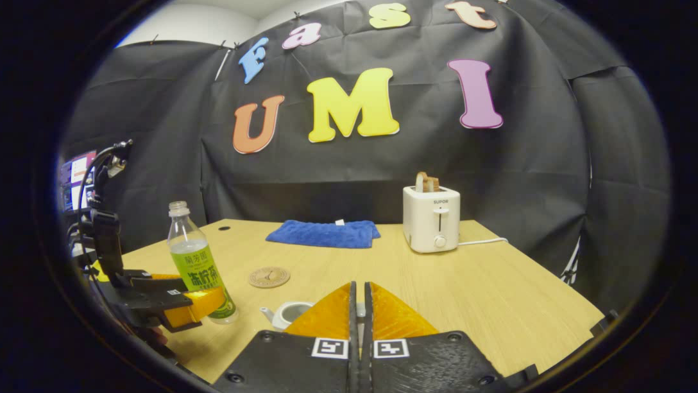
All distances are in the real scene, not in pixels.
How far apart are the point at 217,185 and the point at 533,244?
1.69 meters

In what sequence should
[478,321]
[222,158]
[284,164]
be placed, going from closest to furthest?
[478,321] < [284,164] < [222,158]

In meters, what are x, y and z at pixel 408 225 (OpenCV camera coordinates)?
(0.166, 0.089, 0.570)

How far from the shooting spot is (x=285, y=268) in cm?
44.0

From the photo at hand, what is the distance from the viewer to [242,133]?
1050mm

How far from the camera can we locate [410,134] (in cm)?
70.6

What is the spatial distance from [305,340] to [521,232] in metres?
0.86

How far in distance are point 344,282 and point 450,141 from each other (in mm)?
613

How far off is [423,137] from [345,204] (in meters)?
0.41

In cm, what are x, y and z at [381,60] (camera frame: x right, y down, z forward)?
(12.6, -65.5, 71.4)

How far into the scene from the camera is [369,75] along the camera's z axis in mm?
738

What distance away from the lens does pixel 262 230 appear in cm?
78.2

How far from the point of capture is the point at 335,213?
2.837 feet

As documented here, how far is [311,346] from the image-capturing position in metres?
0.06

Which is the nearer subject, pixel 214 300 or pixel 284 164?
pixel 214 300

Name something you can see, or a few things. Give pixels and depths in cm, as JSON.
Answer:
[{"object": "coaster", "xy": [269, 276], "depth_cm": 39.6}, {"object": "teapot", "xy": [285, 313], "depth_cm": 20.2}]

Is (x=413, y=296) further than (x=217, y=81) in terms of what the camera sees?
No

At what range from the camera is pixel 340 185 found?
32.87 inches
